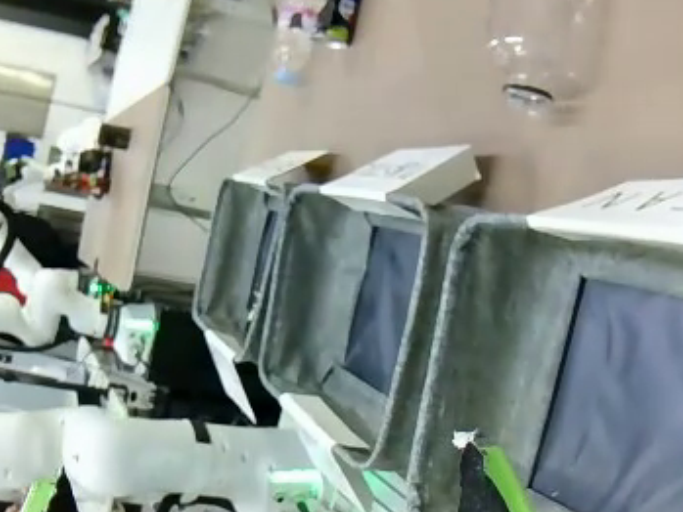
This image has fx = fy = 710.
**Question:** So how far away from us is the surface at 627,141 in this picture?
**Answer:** 488 millimetres

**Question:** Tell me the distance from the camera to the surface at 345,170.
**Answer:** 875 millimetres

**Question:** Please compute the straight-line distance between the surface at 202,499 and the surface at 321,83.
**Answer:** 635 millimetres

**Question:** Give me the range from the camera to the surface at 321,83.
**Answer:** 983 millimetres

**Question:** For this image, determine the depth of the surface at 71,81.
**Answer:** 4816 millimetres

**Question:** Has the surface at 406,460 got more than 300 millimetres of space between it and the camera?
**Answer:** yep

